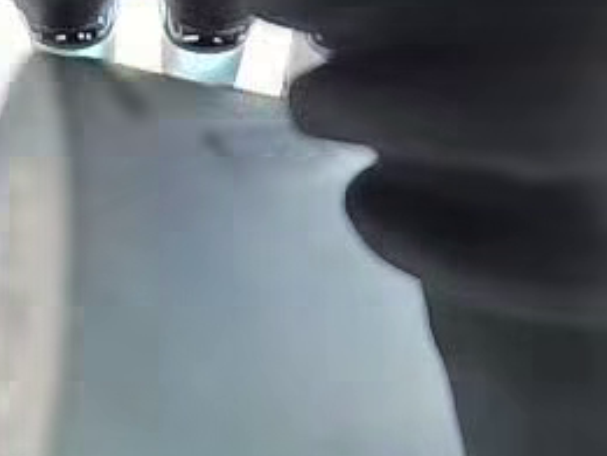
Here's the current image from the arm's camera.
what is distance of the cup at (206, 387) to the camera
[mm] Just the number.
83

Where along the depth axis is the point at (409, 174), counting from the camera? [mm] Just the number.
64

What distance is the point at (503, 370) from the camera at? [mm] Just the number.
64

Which of these is closer to the viewer: the point at (1, 213) or the point at (351, 183)?
point at (351, 183)

Find the distance between the point at (260, 309) and the camera. [mm] Just the number.
88

Next, the distance between the cup at (206, 387) and the point at (1, 213). [mm] Just the number.
40

What is the distance between the camera and the point at (59, 305)? [mm] Just the number.
80

